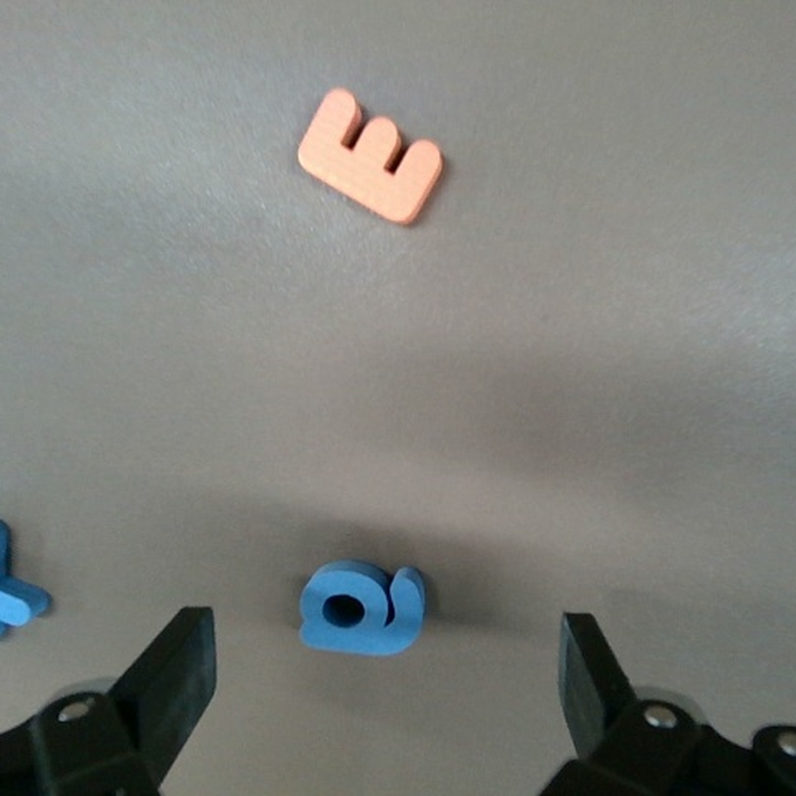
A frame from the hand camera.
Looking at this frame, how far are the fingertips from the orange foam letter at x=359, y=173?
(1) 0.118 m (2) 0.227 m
(1)
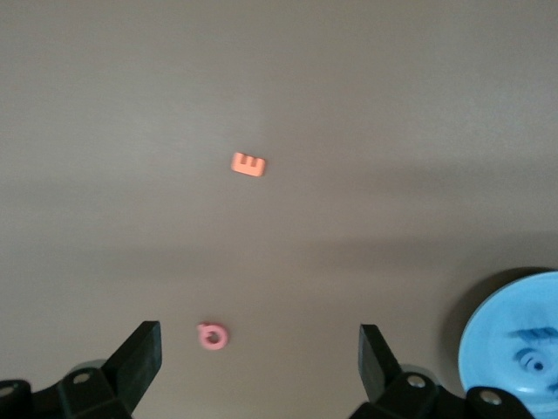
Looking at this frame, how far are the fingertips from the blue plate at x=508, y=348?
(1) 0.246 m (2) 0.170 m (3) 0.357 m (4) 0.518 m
(3)
